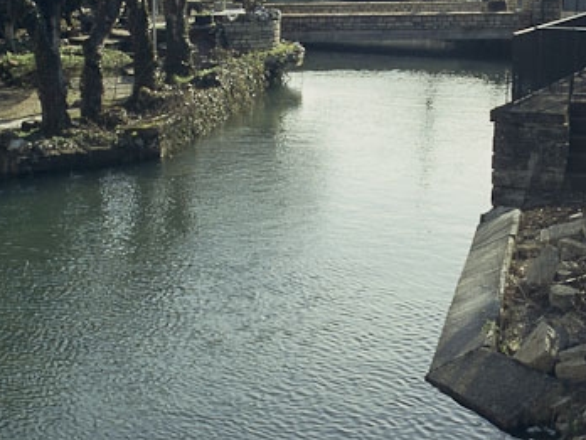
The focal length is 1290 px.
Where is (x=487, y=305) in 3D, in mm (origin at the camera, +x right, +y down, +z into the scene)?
(2073, 915, 13696)

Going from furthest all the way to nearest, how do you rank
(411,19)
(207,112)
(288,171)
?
(411,19) → (207,112) → (288,171)

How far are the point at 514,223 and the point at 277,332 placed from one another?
3.92 meters

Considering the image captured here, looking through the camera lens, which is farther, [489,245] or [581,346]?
[489,245]

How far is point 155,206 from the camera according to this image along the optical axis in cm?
2074

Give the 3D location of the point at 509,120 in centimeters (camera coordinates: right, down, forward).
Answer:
(305, -140, 1805)

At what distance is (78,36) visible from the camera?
34.9m

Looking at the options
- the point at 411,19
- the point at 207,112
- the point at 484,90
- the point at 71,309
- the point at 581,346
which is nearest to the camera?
the point at 581,346

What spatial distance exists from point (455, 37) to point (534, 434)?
98.9 feet

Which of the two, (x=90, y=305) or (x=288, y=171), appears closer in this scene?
(x=90, y=305)

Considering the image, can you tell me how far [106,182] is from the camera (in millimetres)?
22334

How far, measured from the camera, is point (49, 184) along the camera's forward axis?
72.6 feet

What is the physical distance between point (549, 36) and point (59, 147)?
8890 millimetres

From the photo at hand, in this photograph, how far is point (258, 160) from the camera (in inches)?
960

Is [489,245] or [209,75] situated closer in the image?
[489,245]

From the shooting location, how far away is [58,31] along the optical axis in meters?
23.3

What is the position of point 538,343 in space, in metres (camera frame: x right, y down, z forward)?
(2.39, 1.20, 12.50)

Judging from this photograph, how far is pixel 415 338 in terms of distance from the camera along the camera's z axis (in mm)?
14224

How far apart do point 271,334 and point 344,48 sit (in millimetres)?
29496

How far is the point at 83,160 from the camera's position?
23.0 m

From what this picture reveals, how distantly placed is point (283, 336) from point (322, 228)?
4.84m

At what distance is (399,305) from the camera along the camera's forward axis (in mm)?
15334

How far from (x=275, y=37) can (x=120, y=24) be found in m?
4.61
